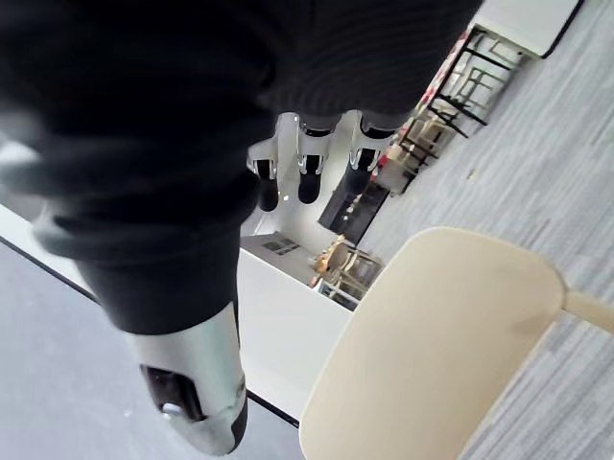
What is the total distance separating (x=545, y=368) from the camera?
941 millimetres

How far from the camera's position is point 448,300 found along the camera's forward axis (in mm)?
363

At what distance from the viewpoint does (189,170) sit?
0.162 ft

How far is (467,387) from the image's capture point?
353 millimetres

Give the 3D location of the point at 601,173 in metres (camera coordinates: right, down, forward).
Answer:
(1.236, -0.276, 1.166)

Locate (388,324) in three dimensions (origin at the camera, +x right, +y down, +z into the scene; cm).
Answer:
(12.2, 11.6, 40.1)

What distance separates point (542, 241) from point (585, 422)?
0.827 m

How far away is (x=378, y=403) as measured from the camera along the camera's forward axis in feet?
1.249

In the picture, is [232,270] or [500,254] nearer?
[232,270]

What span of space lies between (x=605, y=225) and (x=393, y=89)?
141.7 cm

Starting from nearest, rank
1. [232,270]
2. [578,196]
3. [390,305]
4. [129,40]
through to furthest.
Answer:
[129,40]
[232,270]
[390,305]
[578,196]

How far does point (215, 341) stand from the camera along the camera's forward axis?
69mm

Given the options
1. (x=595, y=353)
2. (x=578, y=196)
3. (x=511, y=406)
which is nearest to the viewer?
(x=595, y=353)

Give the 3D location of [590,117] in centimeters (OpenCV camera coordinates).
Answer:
(147.5, -63.0, 143.7)

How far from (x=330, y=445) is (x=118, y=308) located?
0.426 metres

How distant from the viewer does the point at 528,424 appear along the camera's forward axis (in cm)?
89.0

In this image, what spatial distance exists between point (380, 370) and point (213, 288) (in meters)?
0.389

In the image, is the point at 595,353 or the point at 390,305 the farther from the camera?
the point at 595,353

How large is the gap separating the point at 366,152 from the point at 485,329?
0.321m

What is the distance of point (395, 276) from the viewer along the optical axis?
1.332ft

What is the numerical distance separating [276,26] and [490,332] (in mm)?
401

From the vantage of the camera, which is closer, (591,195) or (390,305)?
(390,305)

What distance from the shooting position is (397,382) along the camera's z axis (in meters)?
0.378
